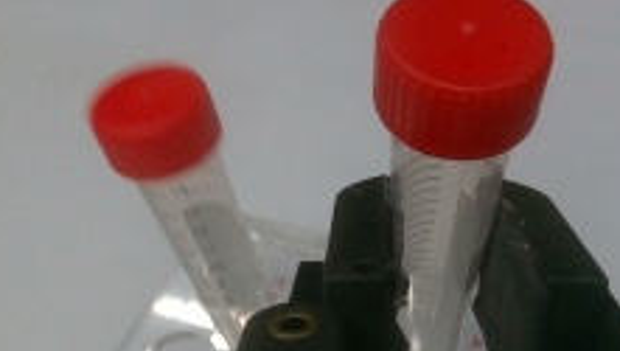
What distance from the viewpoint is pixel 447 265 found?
82mm

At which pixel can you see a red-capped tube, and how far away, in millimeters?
(455,144), 58 millimeters

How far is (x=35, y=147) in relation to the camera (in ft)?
0.98

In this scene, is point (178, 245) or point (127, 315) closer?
point (178, 245)

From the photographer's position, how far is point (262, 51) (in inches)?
12.88

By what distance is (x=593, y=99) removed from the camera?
0.27 meters

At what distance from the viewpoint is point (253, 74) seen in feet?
1.04

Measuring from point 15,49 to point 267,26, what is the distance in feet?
0.46

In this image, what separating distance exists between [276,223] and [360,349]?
0.17 m

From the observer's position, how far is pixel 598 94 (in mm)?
273

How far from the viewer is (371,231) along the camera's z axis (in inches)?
3.32

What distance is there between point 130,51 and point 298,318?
29.6 centimetres

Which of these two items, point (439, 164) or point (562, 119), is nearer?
point (439, 164)

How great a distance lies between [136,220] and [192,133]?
0.533 ft

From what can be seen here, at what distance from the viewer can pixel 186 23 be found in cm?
35.4

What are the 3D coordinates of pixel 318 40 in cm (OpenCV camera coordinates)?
(0.5, -7.1, 32.7)

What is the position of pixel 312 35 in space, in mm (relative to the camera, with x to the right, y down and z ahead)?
(3, -75, 332)

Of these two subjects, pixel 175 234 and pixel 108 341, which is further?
pixel 108 341
